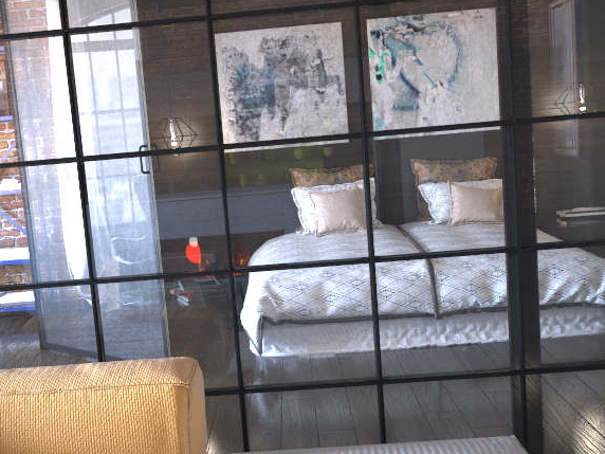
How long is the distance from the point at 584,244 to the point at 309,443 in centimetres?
102

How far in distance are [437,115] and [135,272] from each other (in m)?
1.01

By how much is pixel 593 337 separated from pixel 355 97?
3.33 feet

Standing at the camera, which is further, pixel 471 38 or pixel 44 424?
pixel 471 38

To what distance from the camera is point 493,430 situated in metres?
2.91

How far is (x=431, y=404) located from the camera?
114 inches

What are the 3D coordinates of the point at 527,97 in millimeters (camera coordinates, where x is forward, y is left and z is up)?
(2804, -649, 372)

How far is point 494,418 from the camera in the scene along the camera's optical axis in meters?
2.90

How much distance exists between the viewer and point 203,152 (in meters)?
2.80

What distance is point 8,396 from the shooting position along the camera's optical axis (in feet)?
7.63

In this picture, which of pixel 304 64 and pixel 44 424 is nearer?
pixel 44 424

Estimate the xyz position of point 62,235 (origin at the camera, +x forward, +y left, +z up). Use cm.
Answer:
(282, 73, -2)

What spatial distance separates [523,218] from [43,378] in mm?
1460

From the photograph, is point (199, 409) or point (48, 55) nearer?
point (199, 409)

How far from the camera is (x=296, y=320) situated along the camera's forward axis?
2.86 m

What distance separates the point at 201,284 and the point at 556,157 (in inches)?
43.9

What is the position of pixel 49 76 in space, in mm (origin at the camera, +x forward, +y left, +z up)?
(2773, 753, 447)

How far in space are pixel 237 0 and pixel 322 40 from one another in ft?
0.89

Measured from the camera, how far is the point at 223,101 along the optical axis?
2790 millimetres

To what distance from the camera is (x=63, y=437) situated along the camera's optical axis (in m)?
2.29

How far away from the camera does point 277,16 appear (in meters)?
2.77
